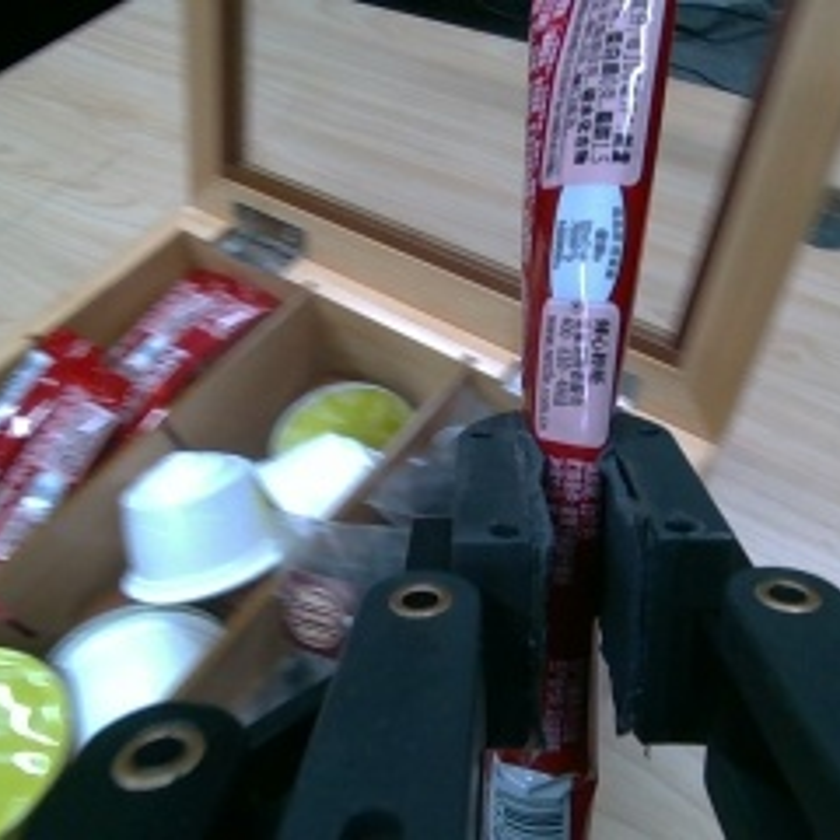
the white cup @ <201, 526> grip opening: 0.043 m
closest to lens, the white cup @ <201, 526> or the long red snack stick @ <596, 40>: the long red snack stick
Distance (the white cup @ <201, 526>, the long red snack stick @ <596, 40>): 0.180 m
